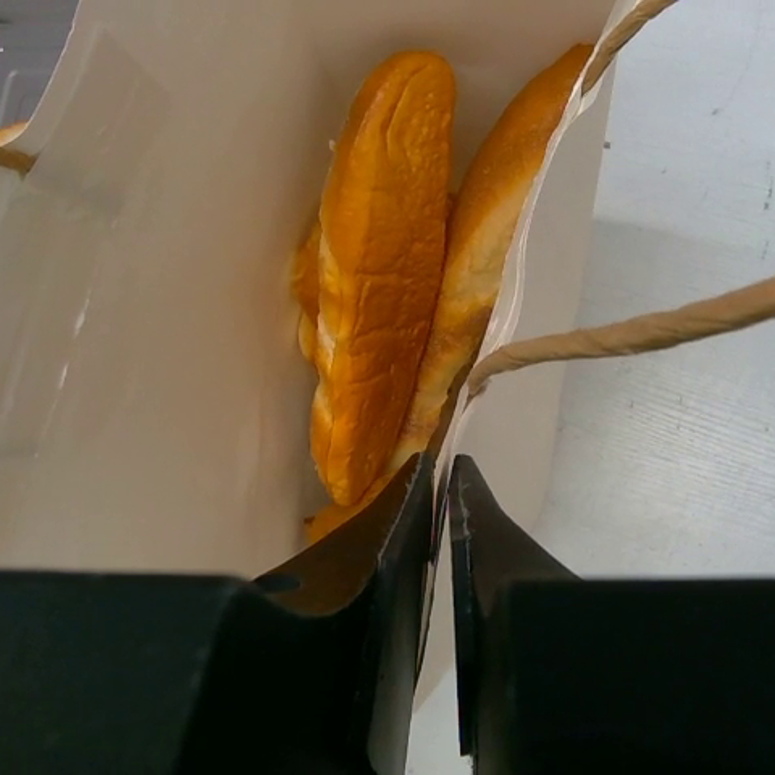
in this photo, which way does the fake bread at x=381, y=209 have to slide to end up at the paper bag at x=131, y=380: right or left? Left
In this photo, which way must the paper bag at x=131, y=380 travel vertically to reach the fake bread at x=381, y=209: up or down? Up
